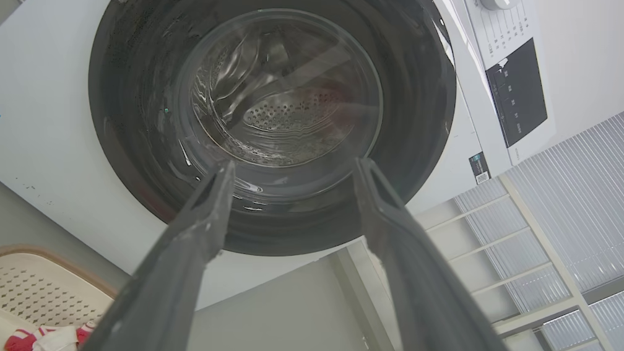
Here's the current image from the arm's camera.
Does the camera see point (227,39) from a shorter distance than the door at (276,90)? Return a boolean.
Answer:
true
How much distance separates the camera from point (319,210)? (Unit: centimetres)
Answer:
It's roughly 52.5 centimetres from the lens.
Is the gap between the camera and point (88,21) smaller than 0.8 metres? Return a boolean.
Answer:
true
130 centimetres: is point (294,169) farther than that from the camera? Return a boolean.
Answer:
false
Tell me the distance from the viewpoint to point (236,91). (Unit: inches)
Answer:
Close to 18.2 inches.
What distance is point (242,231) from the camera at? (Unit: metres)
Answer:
Estimated at 0.521 metres.
